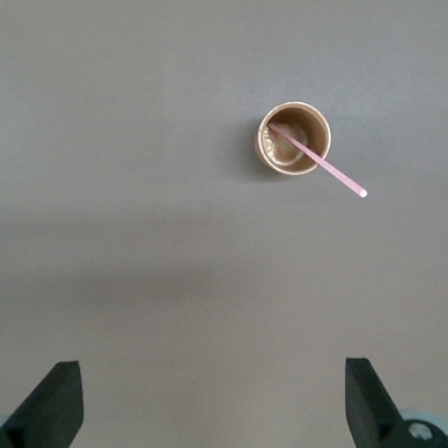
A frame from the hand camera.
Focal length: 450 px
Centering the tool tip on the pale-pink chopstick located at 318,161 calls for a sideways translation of 9.8cm right.
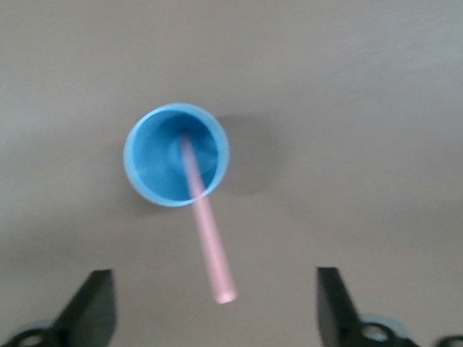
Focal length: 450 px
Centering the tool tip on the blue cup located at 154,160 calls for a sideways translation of 7.0cm left.
